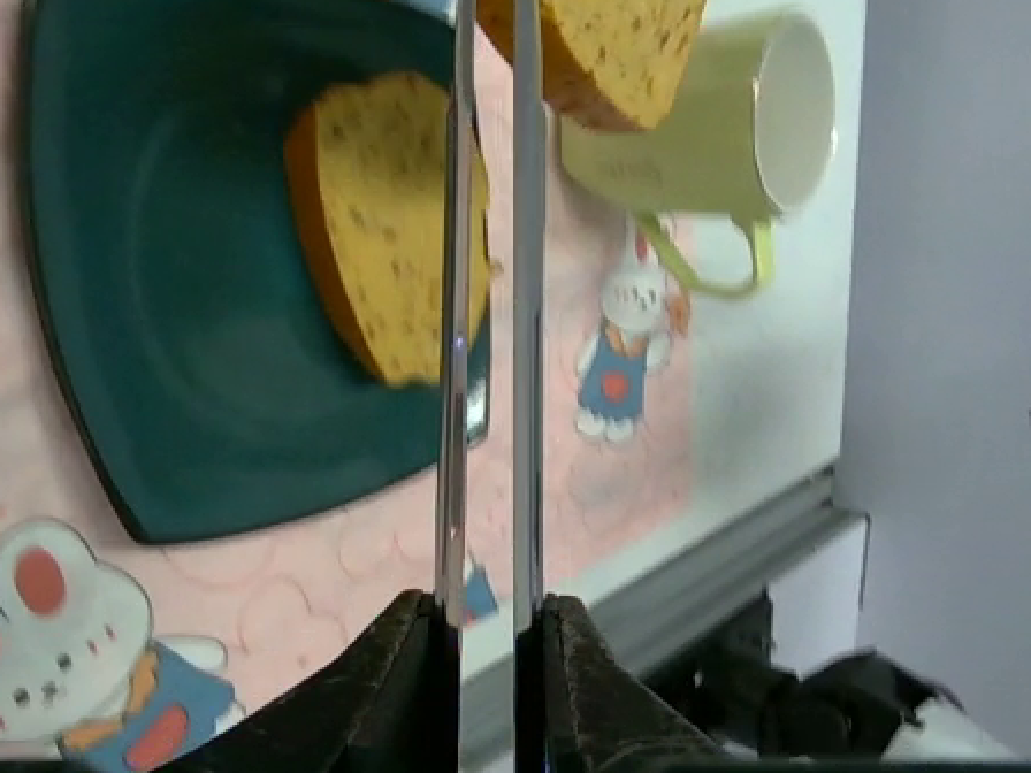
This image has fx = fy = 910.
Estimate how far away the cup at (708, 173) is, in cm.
39.4
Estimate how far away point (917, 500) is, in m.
0.800
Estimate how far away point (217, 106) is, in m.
0.287
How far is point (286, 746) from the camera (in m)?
0.083
